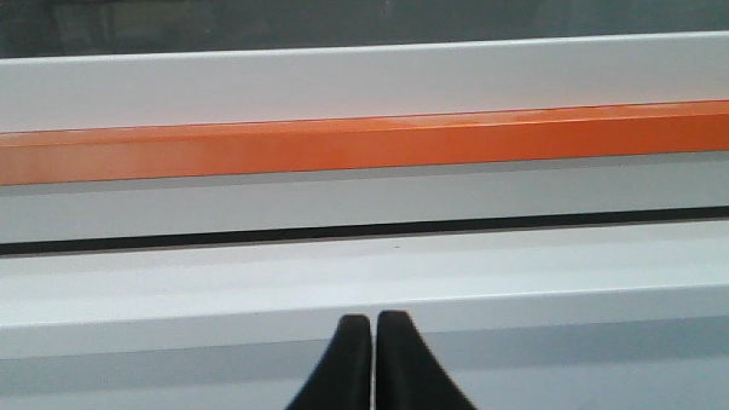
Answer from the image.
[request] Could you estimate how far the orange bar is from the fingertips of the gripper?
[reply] 26.6 cm
